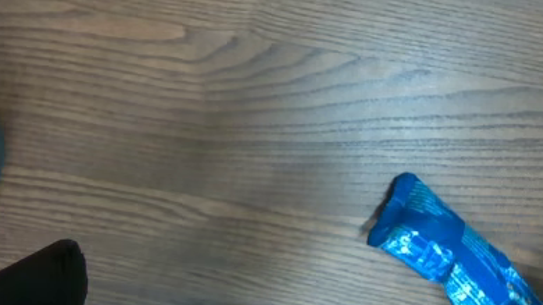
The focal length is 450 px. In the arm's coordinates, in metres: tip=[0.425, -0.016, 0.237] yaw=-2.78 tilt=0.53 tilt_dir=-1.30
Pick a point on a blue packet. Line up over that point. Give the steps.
Blue packet: pixel (419, 231)
Spot straight below the gripper: (296, 176)
Error right in the image ≈ 0.083 m
Error up in the image ≈ -0.034 m
Image right, in the arm's axes = (cos(yaw), sin(yaw)) = (cos(-2.78), sin(-2.78)) = (-0.935, -0.354)
Image up, in the arm's axes = (-sin(yaw), cos(yaw)) = (0.354, -0.935)
Move = error right × image right + error up × image up = 0.083 × (-0.935, -0.354) + (-0.034) × (0.354, -0.935) = (-0.090, 0.002) m
Target = tip + move = (0.425, -0.016) + (-0.090, 0.002) = (0.335, -0.014) m
Distance to move = √((-0.090)² + 0.002²) = 0.090 m
Lined up before moving (within 0.02 m)? 0.090 ≥ 0.02, so no
